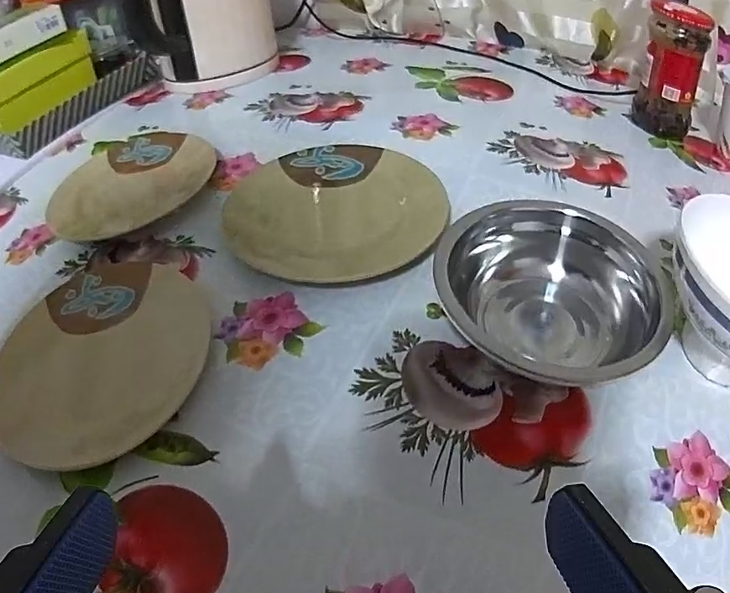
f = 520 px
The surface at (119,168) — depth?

Somewhere near 40.9cm.

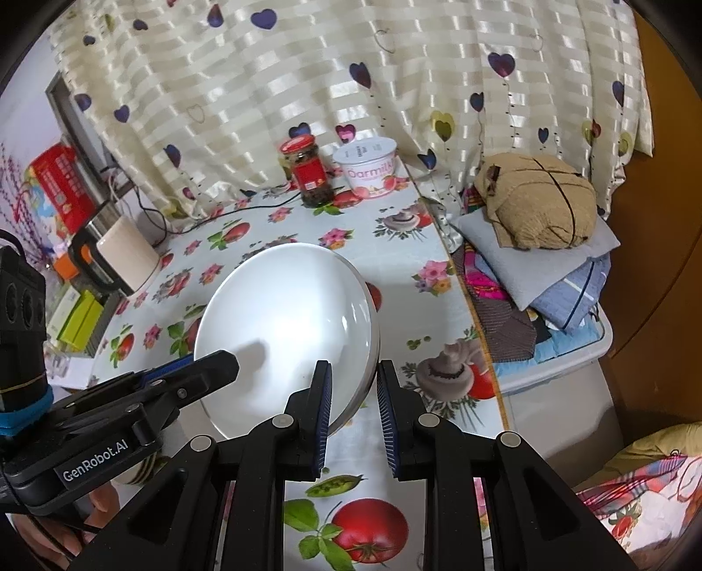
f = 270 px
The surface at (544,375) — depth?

Somewhere near 48.7cm.

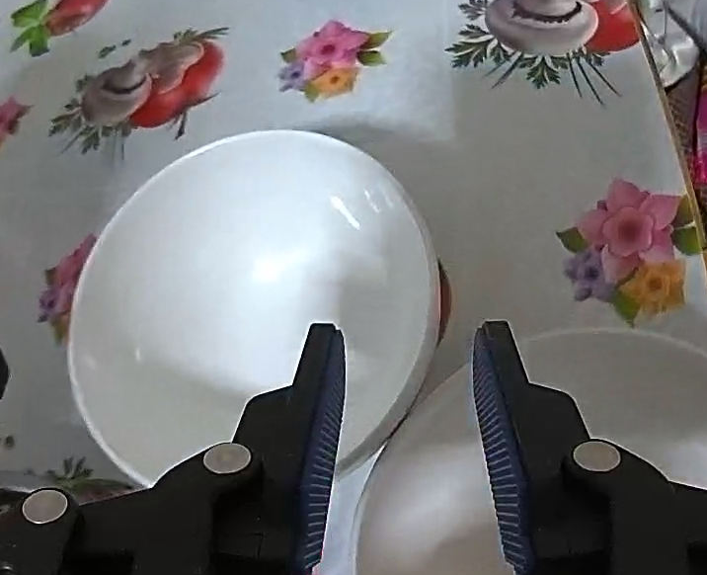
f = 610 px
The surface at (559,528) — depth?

Somewhere near 7.2cm.

